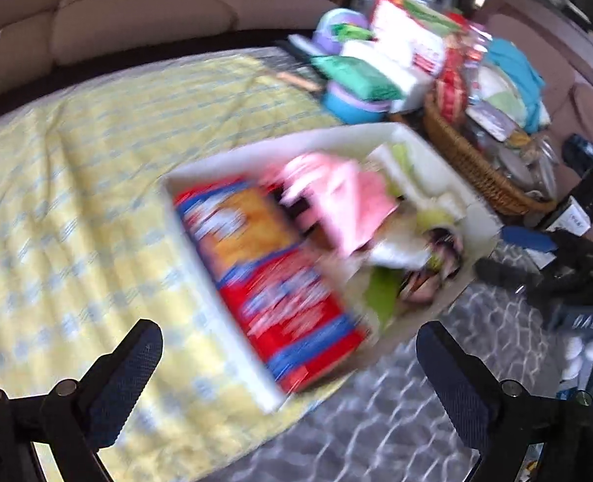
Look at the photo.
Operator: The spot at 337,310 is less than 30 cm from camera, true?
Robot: Yes
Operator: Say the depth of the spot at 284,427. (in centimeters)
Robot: Looks like 20.4 cm.
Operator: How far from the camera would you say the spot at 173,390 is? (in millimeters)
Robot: Roughly 197 mm from the viewpoint.
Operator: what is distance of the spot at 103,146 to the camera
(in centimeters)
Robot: The spot at 103,146 sits about 31.5 cm away.
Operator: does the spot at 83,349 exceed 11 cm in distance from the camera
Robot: Yes
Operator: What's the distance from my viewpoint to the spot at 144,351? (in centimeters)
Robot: Somewhere near 9.2 cm.
